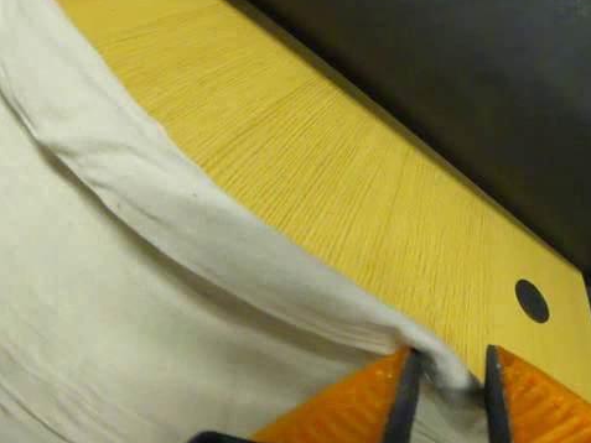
**Question:** Tell me the distance from the camera to the black cloth wall at (529, 40). Report lengths in mm.
**Answer:** 239

**Question:** From the camera, how far is point (319, 43)? Report lengths in mm.
**Answer:** 328

**Question:** Estimate how far from the lens point (452, 160) is. Report lengths in mm.
**Answer:** 375

